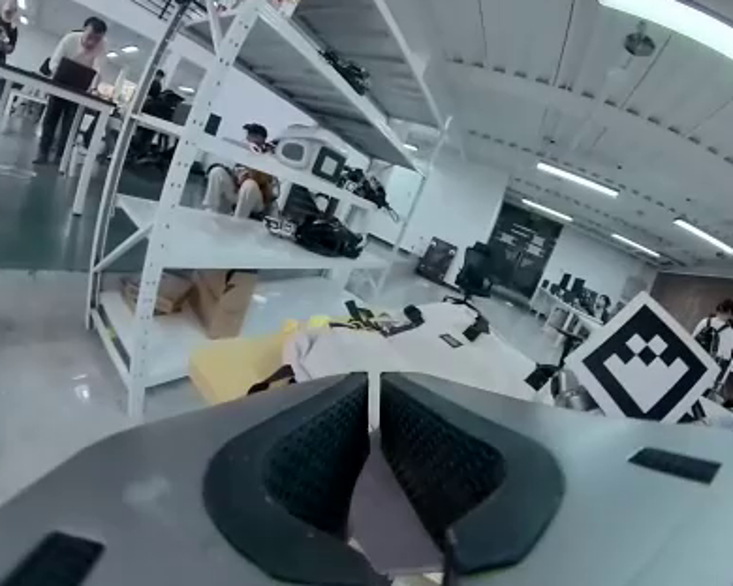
Determine whether the backpack at <324, 237> or the surface at <455, 42> is closer to the camera. -> backpack at <324, 237>
Determine whether the surface at <252, 36> or the surface at <624, 123> is closer to the camera. -> surface at <252, 36>
Determine whether the surface at <624, 190> or the surface at <299, 15> is closer to the camera. -> surface at <299, 15>
